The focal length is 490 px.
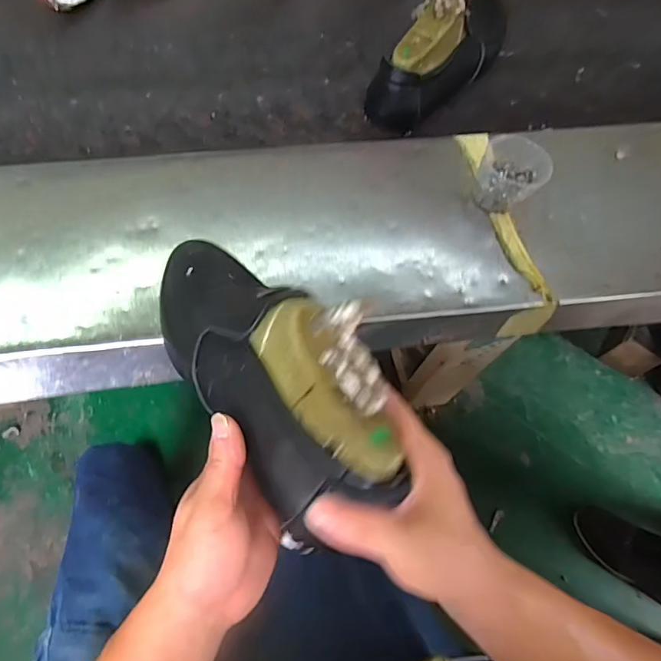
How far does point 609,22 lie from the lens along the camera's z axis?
2.671ft

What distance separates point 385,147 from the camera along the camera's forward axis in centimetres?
58.1

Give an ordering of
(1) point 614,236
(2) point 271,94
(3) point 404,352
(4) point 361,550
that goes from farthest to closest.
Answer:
(3) point 404,352, (2) point 271,94, (1) point 614,236, (4) point 361,550

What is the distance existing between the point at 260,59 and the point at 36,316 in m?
0.463

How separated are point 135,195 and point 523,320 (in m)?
0.398

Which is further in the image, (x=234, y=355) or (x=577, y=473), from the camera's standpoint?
(x=577, y=473)

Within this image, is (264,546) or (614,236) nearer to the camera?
(264,546)

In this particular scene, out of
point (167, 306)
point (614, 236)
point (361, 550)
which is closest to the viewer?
point (361, 550)

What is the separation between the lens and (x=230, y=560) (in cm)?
27.5

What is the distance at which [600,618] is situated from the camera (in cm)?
32.1

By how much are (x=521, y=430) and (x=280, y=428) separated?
1028mm

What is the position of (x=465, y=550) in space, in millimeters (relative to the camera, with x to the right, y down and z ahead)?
(71, 121, 281)

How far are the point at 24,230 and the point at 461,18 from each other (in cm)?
53.5

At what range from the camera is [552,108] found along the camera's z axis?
710mm

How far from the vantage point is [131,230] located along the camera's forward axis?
46.2 centimetres

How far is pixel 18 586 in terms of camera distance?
88.0cm

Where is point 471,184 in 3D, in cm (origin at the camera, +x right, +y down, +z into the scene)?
(14.0, -15.0, 55.2)

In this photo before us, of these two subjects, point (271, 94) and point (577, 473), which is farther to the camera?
point (577, 473)

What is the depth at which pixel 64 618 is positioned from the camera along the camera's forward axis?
43.0cm

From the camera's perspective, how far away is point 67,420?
102.8 centimetres

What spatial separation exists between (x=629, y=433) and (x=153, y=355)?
3.936ft

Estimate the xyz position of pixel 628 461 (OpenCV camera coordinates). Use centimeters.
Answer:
(65.1, 29.9, 121.6)

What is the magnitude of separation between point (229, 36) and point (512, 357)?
3.144 ft
